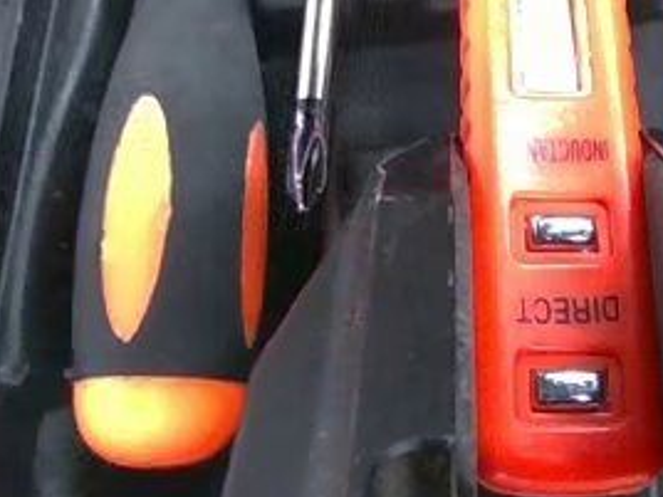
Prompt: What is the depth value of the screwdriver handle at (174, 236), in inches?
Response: Approx. 5.0 inches

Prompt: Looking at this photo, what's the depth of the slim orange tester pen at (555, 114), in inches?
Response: Approx. 3.5 inches

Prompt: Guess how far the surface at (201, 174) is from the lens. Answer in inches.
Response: Approx. 5.1 inches

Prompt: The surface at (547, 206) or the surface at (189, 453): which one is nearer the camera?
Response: The surface at (547, 206)

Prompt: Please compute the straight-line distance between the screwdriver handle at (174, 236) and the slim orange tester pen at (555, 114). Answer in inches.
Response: Approx. 2.2 inches

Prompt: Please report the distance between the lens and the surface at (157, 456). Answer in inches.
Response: Approx. 4.9 inches

